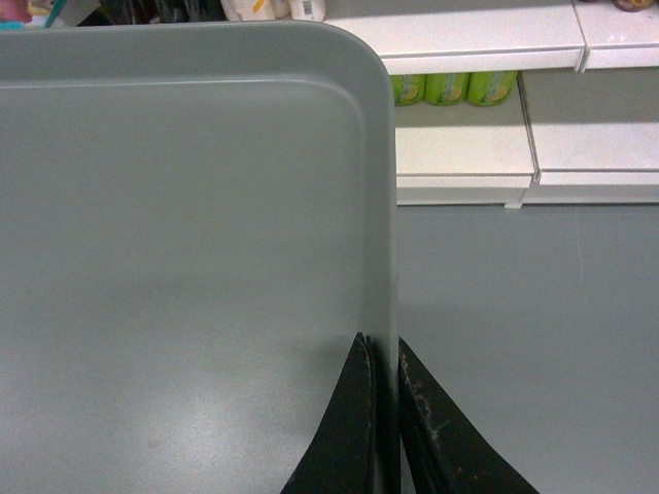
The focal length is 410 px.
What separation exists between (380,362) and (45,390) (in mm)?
85

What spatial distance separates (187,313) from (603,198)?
42.36 inches

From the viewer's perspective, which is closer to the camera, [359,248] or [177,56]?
[359,248]

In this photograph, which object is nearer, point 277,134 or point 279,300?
point 279,300

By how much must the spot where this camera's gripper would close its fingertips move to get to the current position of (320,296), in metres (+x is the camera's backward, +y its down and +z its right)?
(-0.009, -0.011, -0.013)

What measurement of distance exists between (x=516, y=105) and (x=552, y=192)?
9.01 inches

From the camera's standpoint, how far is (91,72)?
146mm

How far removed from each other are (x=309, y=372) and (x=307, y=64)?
0.099 meters

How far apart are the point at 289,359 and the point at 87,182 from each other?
0.089 metres

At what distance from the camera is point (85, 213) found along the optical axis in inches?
4.98

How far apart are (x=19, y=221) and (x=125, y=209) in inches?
1.35

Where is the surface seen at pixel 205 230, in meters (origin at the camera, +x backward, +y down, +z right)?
(-0.122, -0.007, -0.039)

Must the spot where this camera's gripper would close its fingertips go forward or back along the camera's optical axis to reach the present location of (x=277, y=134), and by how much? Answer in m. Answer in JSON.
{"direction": "forward", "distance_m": 0.032}

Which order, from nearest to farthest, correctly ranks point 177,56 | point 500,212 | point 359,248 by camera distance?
point 359,248 < point 177,56 < point 500,212

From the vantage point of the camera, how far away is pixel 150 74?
0.145 m

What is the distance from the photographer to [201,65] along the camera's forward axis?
0.141 metres

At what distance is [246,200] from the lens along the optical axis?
12.5cm

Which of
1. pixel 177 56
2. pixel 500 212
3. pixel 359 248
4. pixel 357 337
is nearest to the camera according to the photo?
pixel 357 337

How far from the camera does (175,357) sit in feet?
0.348

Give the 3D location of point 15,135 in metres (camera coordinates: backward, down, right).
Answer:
(-0.144, -0.041, -0.112)

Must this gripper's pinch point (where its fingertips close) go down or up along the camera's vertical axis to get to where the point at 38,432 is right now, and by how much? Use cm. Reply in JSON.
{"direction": "down", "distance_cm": 2.1}

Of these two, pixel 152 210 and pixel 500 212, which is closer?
pixel 152 210

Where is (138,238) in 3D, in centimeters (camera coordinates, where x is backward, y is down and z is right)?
(-12.2, -0.4, -5.9)

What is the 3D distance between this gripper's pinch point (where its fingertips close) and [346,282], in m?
0.020

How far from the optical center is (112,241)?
12.2 cm

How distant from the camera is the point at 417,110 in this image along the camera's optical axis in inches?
39.73

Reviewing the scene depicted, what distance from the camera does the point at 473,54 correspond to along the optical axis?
2.319 feet
